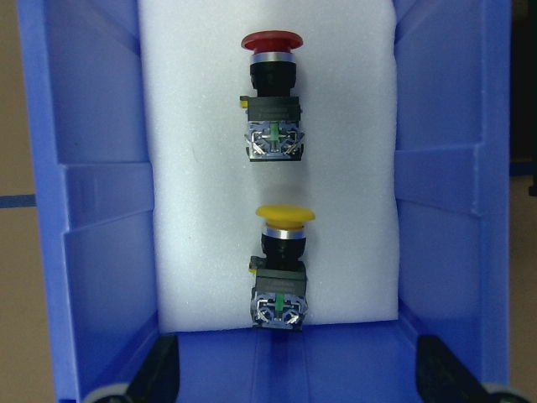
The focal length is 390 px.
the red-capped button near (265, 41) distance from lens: 23 centimeters.
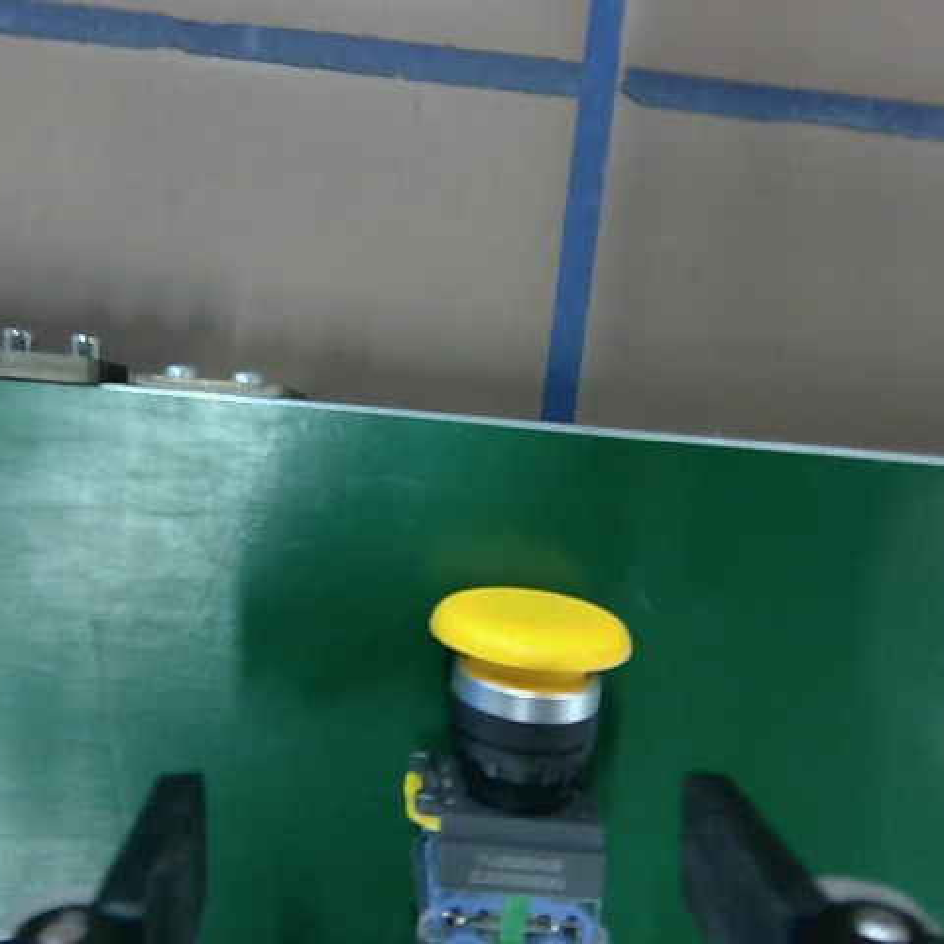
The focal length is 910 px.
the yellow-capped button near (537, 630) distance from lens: 19 centimeters.
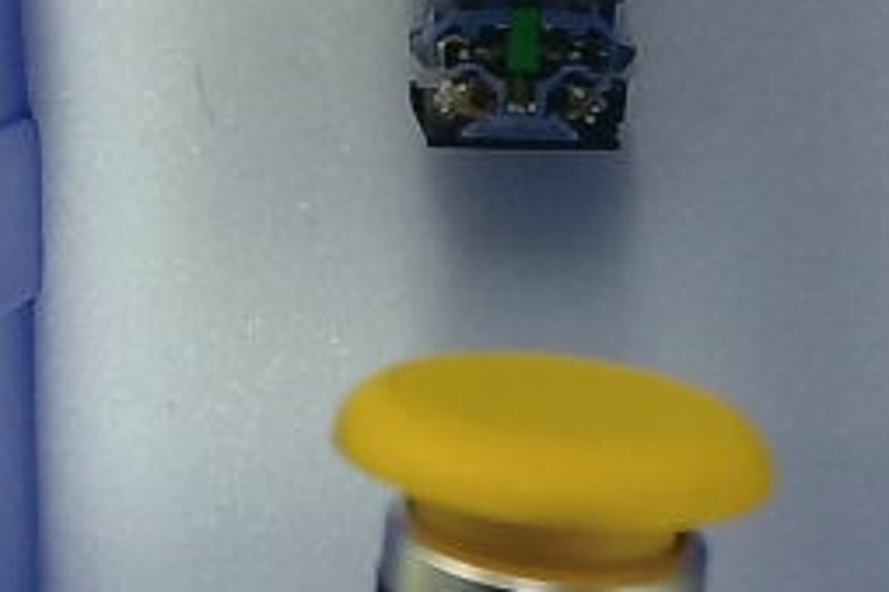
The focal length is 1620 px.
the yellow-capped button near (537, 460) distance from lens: 14 centimeters.
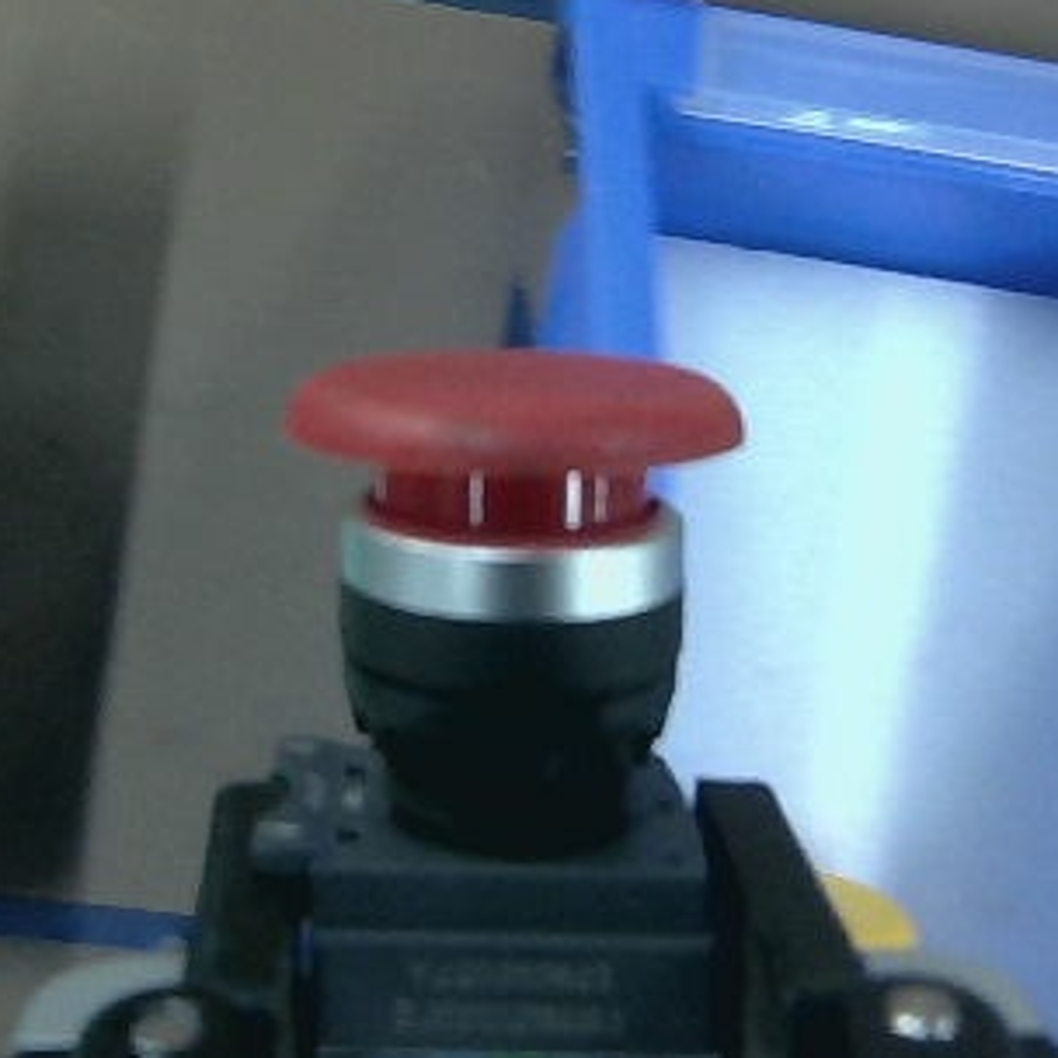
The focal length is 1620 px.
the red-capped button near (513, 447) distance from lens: 14 centimeters.
